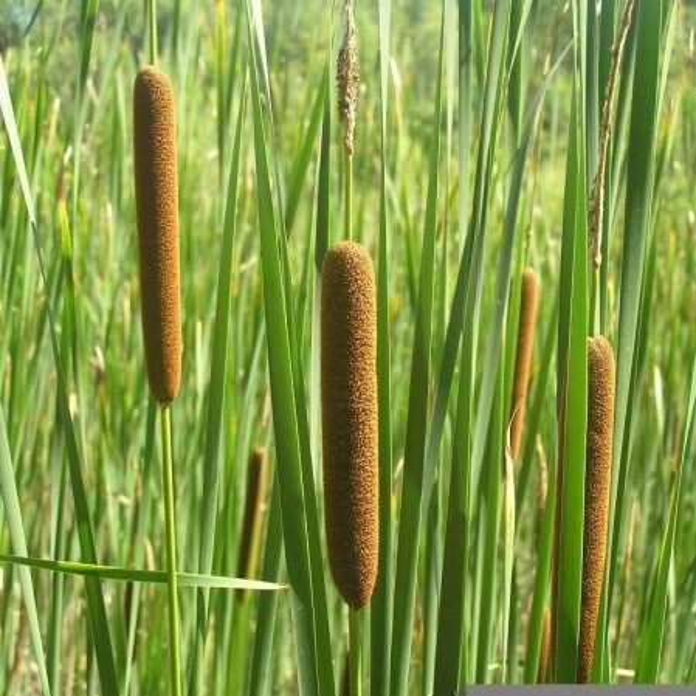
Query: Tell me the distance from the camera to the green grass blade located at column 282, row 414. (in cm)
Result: 77.5 cm.
